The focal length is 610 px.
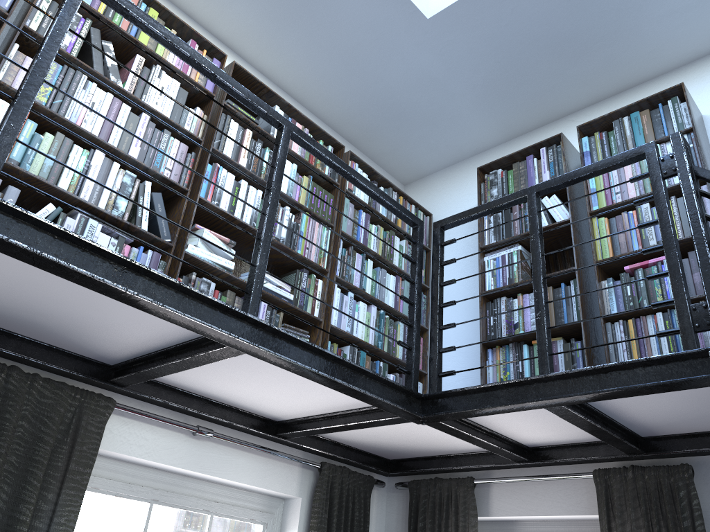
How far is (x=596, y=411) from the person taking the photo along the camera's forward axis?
7.81ft

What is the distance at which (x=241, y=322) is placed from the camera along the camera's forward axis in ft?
6.31

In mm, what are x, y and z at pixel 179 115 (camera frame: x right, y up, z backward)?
(-811, 584, -2846)

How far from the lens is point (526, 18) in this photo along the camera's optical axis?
10.7ft

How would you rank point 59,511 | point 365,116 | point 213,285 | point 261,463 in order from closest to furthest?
point 59,511
point 213,285
point 261,463
point 365,116

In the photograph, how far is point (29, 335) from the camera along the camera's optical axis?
2230 mm

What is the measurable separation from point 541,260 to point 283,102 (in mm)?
1745

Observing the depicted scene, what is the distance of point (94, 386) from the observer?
8.04 feet

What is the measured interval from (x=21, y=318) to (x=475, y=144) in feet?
9.84

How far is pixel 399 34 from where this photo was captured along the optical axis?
135 inches

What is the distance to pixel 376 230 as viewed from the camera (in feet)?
12.3

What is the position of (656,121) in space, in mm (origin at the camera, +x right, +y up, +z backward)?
(1524, 607, -3108)

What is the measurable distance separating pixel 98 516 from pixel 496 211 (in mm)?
2075

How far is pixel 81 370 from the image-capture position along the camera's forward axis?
7.82 feet

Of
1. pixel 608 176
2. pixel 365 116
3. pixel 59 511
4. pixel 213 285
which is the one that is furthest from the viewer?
pixel 365 116

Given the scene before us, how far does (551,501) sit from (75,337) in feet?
7.31

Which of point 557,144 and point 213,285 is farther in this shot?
point 557,144

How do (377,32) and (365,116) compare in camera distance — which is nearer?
(377,32)

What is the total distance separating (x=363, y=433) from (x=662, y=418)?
1350 mm

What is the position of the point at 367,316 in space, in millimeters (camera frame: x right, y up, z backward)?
(72, -422, -3460)

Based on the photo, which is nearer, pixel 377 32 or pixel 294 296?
pixel 294 296

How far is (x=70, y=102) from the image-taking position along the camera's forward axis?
8.00ft

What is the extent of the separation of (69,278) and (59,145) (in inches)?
38.9
